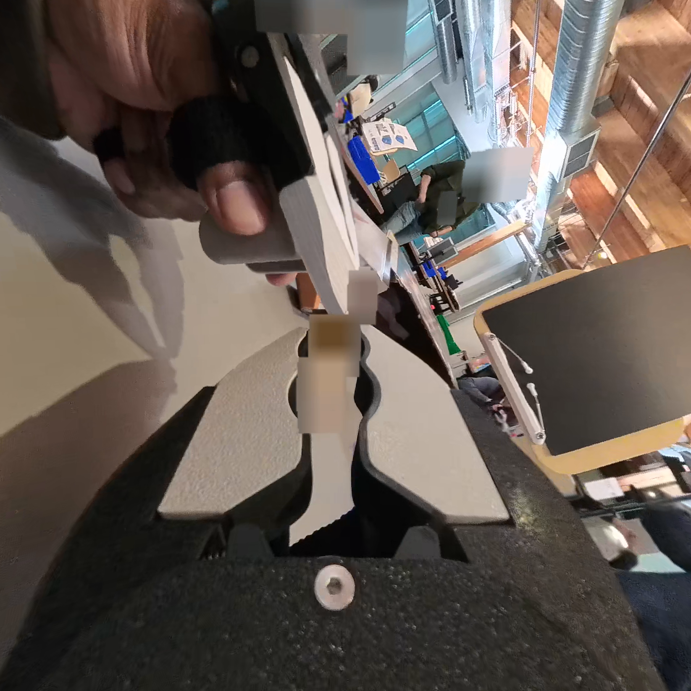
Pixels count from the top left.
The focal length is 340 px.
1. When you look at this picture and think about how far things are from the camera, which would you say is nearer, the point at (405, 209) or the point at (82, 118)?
the point at (82, 118)
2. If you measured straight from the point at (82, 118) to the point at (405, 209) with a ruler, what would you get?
3.314 metres
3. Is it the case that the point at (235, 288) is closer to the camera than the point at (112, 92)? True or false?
false
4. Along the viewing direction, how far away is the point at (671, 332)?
0.629 metres
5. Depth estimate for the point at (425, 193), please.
2.994 metres
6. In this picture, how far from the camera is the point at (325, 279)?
0.129 metres
